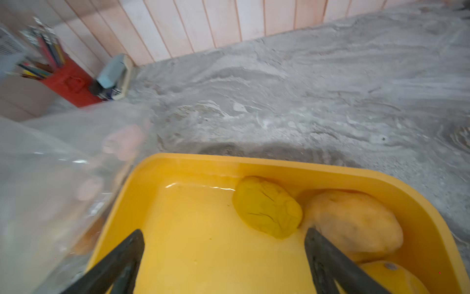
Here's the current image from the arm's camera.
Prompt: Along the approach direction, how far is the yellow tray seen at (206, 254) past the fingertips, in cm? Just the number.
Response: 8.3

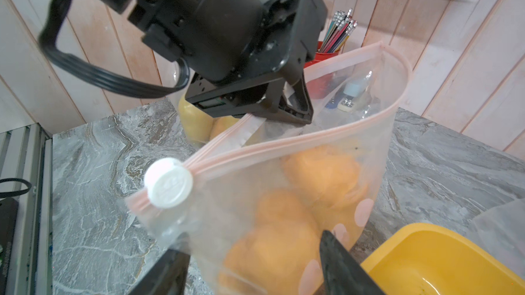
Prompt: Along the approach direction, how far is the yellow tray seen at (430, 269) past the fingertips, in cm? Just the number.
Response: 7.1

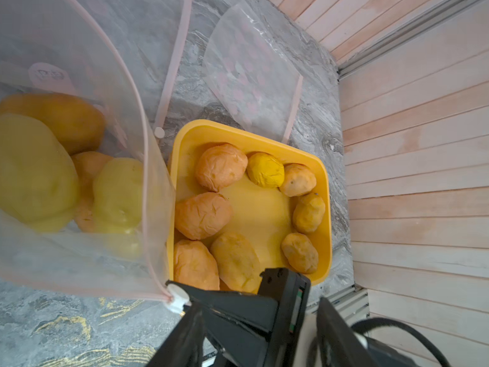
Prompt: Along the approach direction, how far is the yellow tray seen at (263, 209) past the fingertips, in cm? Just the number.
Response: 30.4

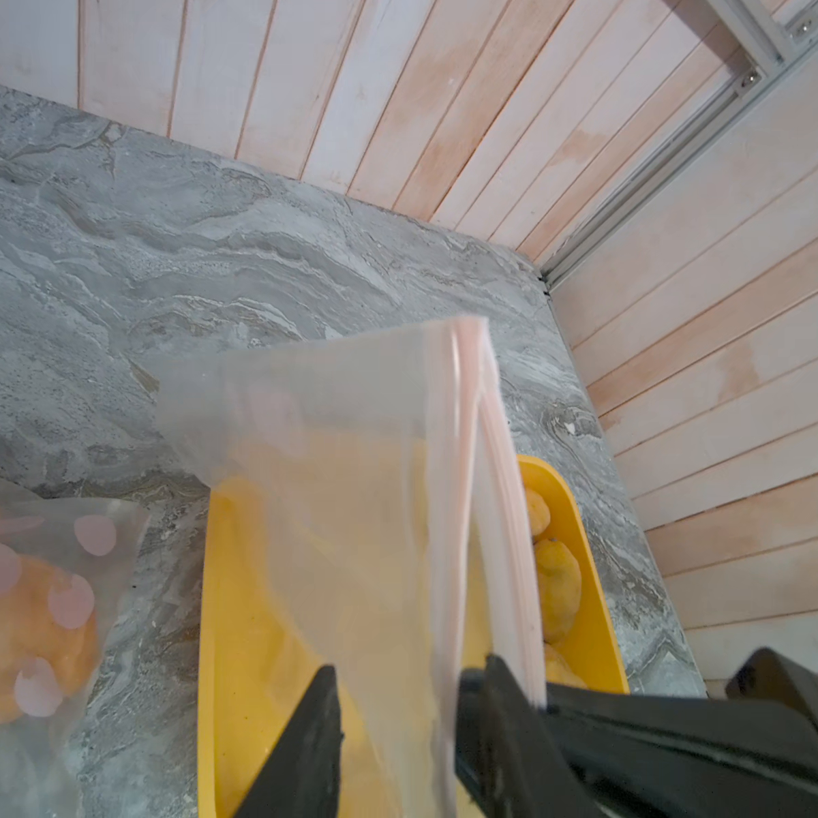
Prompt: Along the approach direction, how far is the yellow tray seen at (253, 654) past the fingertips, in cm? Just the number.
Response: 14.0

